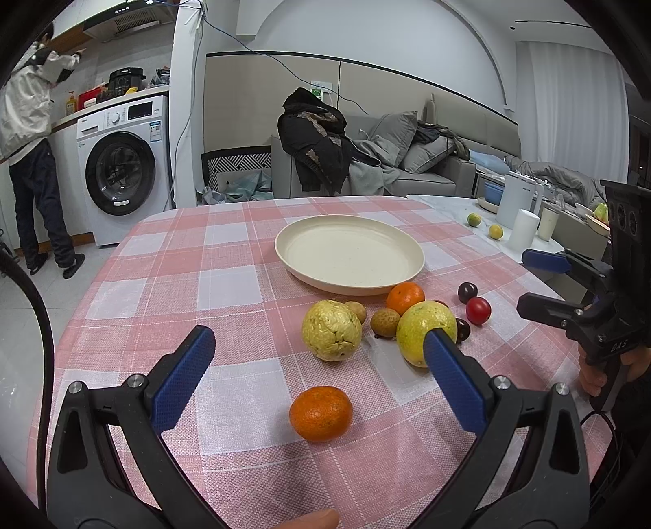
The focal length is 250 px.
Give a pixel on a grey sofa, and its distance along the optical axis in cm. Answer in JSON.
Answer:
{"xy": [427, 167], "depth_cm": 156.9}

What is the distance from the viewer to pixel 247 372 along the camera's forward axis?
17.7 centimetres

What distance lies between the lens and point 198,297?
248 mm

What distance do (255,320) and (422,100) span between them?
244.8 centimetres

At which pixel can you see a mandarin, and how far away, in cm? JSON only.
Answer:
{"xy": [320, 413], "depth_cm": 12.0}

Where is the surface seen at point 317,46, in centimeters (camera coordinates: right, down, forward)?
(-0.3, -160.5, 144.1)

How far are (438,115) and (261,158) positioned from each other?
5.462 ft

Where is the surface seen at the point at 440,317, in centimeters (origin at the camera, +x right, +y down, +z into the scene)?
(9.2, 4.8, 17.0)

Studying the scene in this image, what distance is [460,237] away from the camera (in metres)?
0.43

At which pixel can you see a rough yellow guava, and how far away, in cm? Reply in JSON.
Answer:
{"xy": [332, 331], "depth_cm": 17.1}

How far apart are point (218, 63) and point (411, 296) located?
194.9cm

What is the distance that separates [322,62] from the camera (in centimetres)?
150.7

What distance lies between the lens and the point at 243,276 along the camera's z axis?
289 mm

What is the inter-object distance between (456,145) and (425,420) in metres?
1.81

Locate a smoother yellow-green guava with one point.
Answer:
[423,328]

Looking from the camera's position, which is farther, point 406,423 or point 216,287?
point 216,287

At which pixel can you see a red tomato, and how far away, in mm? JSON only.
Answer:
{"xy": [478, 310], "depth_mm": 219}

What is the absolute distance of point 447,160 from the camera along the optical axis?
156.3cm

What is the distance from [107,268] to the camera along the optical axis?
27.0 centimetres

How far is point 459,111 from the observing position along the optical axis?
1937 millimetres

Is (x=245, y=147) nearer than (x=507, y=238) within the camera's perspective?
No

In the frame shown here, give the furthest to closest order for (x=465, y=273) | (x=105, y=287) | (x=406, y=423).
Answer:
(x=465, y=273), (x=105, y=287), (x=406, y=423)
